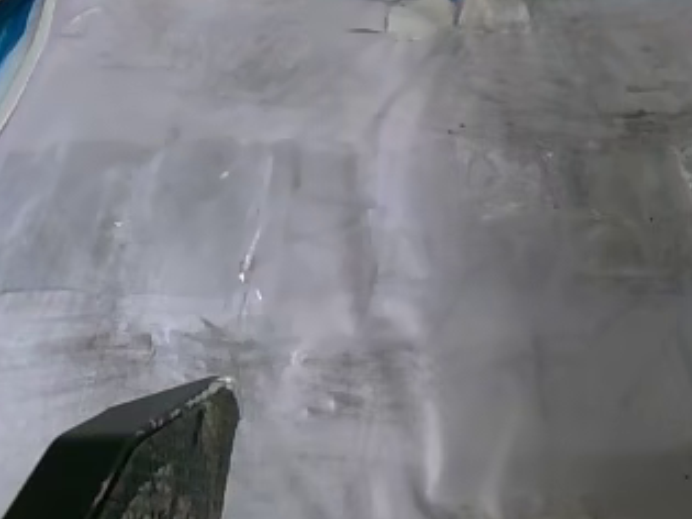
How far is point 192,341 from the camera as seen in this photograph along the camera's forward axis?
122mm

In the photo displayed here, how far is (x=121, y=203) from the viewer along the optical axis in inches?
5.56

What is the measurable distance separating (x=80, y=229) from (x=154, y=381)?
0.104 feet

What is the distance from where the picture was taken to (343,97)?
16.1 centimetres

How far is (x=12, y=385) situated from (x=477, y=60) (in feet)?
0.332

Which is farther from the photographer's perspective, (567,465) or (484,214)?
(484,214)

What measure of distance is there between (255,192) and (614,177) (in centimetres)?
6.0

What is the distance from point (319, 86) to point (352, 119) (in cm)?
1.1

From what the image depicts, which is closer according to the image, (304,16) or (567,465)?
(567,465)

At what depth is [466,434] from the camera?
0.110 m

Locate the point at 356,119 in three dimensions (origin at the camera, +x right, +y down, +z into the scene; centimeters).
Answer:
(0.2, -2.5, 15.7)

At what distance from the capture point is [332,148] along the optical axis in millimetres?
152

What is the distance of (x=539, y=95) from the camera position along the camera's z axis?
0.160 meters

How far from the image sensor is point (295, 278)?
0.132 metres

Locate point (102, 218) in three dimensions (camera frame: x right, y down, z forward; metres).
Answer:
(-0.037, -0.006, 0.138)

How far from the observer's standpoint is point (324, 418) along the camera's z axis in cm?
11.5

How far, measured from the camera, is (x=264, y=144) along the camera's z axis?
153mm

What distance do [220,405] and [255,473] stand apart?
2.3cm

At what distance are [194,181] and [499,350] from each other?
0.059m

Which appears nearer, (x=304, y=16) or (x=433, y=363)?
(x=433, y=363)

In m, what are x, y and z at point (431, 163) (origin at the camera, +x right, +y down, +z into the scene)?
(0.015, -0.016, 0.148)
